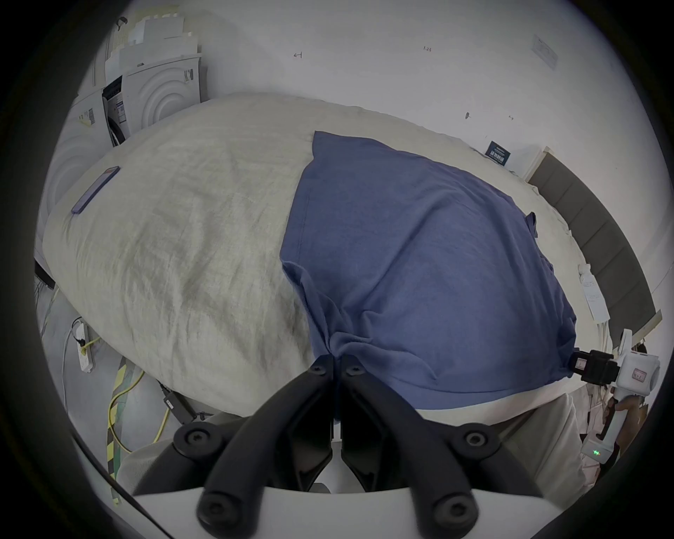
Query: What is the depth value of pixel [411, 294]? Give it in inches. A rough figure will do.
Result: 8 in
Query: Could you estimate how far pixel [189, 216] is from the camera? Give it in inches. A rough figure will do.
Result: 8 in
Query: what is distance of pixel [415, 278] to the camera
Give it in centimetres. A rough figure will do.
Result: 21 cm
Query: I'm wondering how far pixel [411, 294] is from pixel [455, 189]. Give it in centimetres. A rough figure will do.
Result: 31 cm
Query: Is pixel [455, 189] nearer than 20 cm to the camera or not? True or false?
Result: false
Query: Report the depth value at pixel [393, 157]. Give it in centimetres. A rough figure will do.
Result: 38 cm
